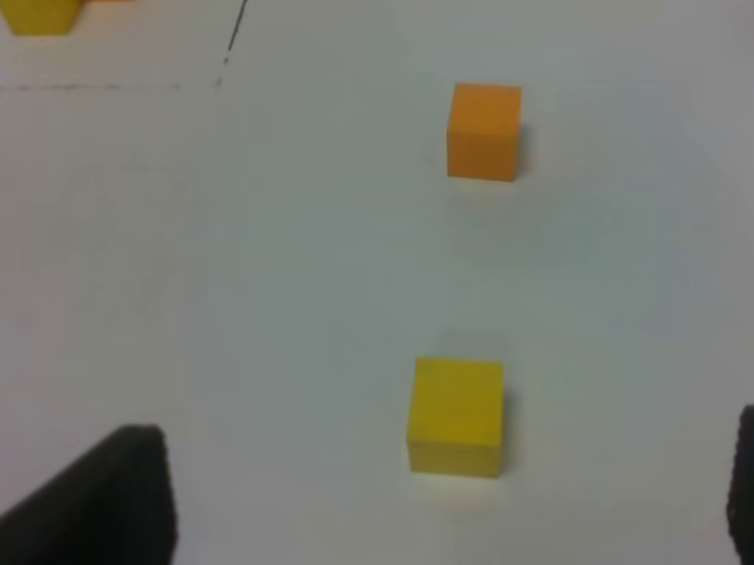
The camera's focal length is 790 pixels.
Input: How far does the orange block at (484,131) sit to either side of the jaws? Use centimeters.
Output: right 3.7 cm
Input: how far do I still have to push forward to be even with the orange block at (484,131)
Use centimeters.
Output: 26.4 cm
